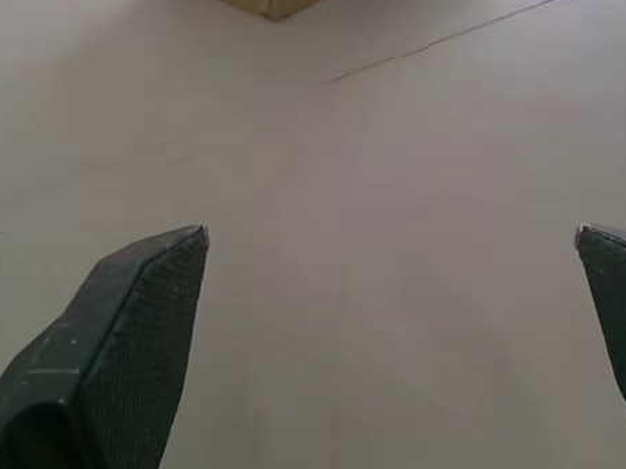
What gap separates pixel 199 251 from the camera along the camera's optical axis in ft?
0.327

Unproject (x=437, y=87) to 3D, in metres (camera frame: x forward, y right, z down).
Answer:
(0.259, 0.061, -0.072)

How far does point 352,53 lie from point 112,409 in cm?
26.0

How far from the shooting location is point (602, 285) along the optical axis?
0.091m

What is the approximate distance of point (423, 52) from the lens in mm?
284

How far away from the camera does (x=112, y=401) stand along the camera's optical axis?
65 mm

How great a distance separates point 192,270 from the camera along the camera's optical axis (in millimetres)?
96

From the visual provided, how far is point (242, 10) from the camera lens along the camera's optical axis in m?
0.335

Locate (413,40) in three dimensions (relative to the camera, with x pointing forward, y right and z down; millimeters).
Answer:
(294, 56, -109)

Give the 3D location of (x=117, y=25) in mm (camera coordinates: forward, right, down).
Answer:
(346, -126, -135)

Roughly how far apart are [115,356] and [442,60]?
25.3cm

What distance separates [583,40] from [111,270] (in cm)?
28.3

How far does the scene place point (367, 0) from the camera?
33.3 cm

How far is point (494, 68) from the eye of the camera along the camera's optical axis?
0.868ft

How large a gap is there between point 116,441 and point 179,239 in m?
0.034

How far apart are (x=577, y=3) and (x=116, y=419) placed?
336 mm

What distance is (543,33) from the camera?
0.928 ft
